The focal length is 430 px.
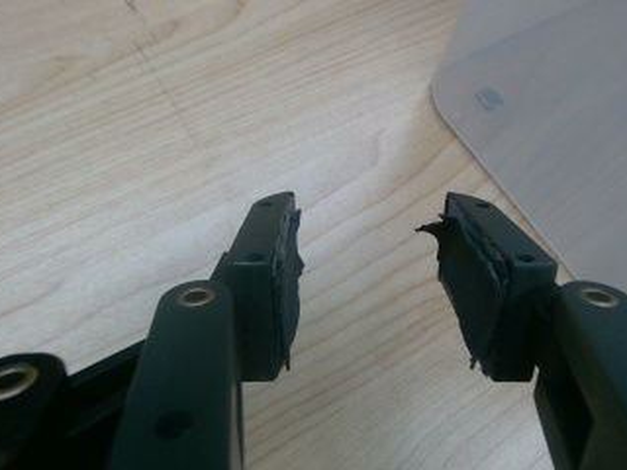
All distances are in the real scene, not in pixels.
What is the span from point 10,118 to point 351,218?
0.141 metres

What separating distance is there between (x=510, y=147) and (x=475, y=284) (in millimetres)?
118

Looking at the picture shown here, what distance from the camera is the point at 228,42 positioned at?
7.81 inches

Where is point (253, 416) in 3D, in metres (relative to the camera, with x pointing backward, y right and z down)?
(-0.137, -0.019, 0.058)

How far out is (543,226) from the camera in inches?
6.67

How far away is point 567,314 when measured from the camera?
0.068 metres

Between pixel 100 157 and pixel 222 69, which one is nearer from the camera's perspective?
pixel 100 157

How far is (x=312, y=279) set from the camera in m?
0.156

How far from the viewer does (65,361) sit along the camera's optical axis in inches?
5.53

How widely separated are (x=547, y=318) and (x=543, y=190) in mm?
120

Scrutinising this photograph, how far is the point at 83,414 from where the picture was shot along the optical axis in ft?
0.214

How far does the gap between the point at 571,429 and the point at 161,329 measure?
0.067 meters

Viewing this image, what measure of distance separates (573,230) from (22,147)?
223mm

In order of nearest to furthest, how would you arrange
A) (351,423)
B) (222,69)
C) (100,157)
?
(351,423)
(100,157)
(222,69)

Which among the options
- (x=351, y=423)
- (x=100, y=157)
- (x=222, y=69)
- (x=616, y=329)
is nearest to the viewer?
(x=616, y=329)

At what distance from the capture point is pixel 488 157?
0.589 ft

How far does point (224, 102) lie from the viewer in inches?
7.28

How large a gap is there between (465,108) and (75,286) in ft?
0.546

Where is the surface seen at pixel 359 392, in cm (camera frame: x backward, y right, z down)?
(-14.1, 1.5, 5.3)

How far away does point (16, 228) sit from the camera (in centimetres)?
15.8

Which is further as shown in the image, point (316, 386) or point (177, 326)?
point (316, 386)

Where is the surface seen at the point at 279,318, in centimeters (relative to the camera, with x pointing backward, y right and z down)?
(-8.3, -0.7, 1.6)
